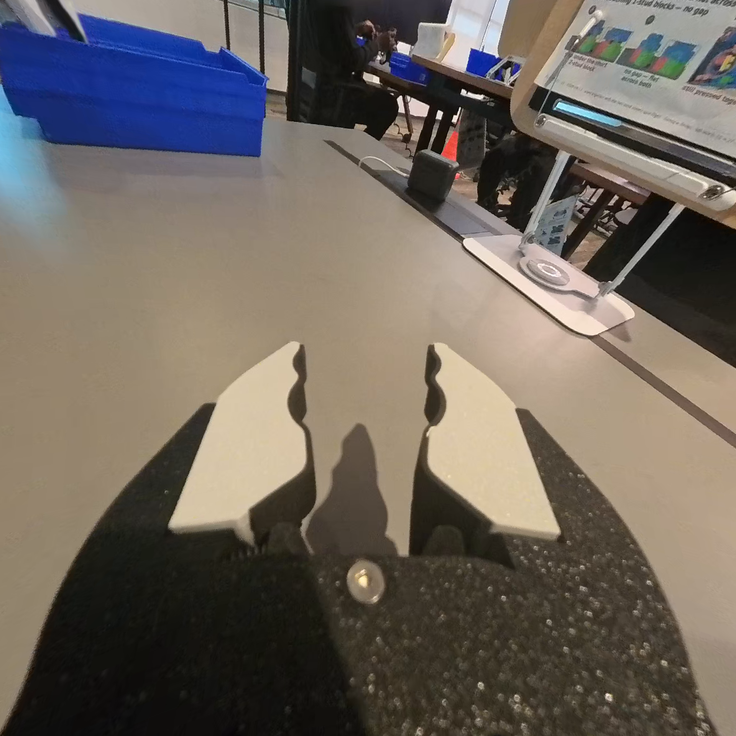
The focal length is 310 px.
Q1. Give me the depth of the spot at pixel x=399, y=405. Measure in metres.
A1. It's 0.236 metres away.

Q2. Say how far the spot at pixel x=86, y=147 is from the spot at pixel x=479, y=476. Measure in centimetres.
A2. 59.4 centimetres

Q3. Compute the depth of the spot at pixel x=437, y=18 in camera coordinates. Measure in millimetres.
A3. Somewhere near 3590 millimetres.

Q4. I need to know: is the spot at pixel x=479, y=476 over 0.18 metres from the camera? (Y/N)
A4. N

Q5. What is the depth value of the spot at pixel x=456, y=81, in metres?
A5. It's 1.837 metres away.

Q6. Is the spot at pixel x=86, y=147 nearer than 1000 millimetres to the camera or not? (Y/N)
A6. Y

